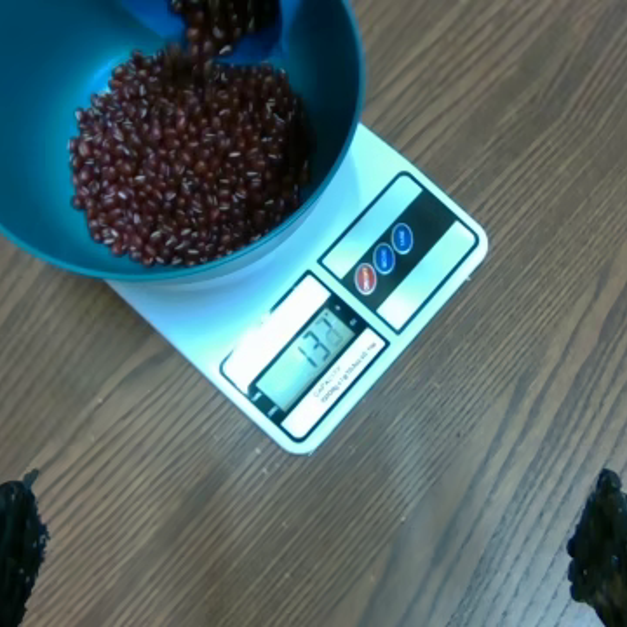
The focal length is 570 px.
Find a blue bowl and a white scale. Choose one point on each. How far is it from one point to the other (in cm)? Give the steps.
Blue bowl: at (35, 53), depth ≈ 25.7 cm
White scale: at (291, 328), depth ≈ 28.2 cm
Difference across the image ≈ 17.2 cm
Depth difference = 28.2 − 25.7 = 2.5 cm
Straight-line distance = √(difference across the image² + depth difference²) = √(17.2² + 2.5²) = 17.4 cm
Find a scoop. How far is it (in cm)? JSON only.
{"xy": [260, 46], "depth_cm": 28.3}
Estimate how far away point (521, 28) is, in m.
0.336
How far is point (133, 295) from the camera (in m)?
0.286
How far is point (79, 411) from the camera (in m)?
0.294
